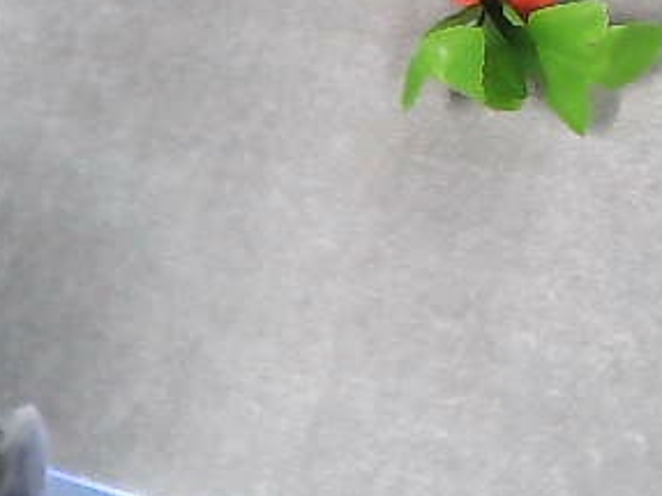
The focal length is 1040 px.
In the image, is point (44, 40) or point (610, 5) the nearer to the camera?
point (610, 5)

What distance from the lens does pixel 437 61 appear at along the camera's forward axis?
0.311 m

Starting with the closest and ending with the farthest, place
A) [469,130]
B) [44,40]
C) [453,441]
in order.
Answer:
[453,441] < [469,130] < [44,40]

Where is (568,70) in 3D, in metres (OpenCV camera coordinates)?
(0.073, -0.055, 0.315)

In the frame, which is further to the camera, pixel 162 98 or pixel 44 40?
pixel 44 40

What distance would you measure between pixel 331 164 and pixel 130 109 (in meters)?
0.086

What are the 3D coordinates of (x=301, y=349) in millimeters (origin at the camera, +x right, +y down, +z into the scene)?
(-10, 34, 352)

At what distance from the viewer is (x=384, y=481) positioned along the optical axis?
331 mm

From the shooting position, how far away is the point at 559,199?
13.07 inches

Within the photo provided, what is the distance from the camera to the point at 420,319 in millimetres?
340

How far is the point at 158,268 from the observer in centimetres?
37.9

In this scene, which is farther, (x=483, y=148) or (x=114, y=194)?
(x=114, y=194)

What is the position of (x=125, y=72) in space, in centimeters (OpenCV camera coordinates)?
(-7.8, -6.7, 40.4)

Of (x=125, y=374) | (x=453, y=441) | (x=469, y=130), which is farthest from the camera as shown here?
(x=125, y=374)

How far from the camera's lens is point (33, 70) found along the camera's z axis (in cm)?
42.0

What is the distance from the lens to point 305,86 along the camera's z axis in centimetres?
37.6

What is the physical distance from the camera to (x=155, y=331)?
37.3 centimetres

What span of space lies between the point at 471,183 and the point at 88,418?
0.158 m

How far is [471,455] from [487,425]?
11 millimetres

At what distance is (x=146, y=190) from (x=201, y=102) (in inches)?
1.51

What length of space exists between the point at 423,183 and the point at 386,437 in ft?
0.281

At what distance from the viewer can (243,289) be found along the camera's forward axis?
36.5cm

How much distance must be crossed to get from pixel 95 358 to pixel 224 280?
0.055 metres
